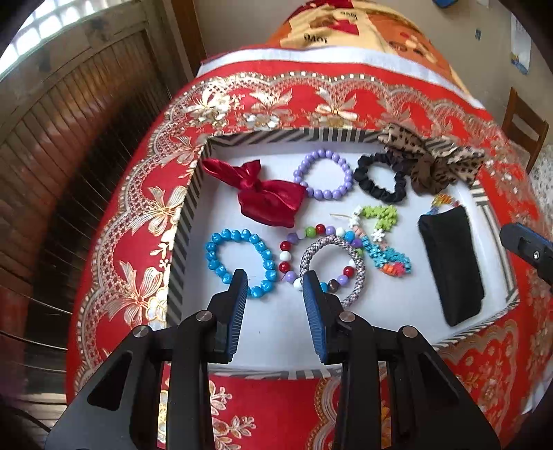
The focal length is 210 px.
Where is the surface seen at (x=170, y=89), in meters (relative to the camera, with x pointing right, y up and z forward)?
(-0.312, 0.417, 0.491)

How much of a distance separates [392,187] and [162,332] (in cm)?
24.1

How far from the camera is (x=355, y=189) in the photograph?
0.211 m

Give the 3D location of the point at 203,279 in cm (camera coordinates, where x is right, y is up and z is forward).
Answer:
(-6.0, -4.5, 17.2)

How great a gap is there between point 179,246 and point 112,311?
0.121 metres

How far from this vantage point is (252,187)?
189 mm

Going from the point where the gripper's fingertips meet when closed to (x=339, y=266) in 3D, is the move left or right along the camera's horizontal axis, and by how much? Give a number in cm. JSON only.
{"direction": "right", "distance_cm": 5.6}

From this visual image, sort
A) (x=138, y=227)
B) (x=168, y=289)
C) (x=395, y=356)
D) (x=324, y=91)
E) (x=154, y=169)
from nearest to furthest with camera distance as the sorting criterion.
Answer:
1. (x=395, y=356)
2. (x=168, y=289)
3. (x=138, y=227)
4. (x=154, y=169)
5. (x=324, y=91)

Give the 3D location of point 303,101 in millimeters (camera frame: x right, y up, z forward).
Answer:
(47, 201, 297)

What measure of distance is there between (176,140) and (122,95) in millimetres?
259

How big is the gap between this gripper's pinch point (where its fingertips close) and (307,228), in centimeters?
7.2

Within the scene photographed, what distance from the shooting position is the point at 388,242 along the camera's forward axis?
180mm

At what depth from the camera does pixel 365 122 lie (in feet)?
0.911

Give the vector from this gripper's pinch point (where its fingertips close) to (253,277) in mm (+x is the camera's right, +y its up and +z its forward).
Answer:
(-16, -7, 43)

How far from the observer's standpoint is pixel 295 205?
0.192 m

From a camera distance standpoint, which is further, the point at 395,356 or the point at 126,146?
the point at 126,146

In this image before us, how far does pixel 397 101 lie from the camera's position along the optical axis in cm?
28.3

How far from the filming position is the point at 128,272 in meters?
0.186

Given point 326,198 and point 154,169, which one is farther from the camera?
point 154,169

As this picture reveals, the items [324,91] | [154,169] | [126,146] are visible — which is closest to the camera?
[154,169]

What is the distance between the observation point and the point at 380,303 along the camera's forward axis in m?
0.154

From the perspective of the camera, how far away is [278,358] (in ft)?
0.462

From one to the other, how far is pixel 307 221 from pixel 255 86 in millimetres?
273

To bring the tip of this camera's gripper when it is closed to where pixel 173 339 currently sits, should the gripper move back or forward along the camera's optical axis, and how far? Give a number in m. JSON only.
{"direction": "back", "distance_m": 0.061}

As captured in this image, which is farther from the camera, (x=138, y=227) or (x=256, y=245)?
(x=138, y=227)

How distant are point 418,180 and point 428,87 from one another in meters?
0.295

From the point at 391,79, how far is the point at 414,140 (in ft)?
0.720
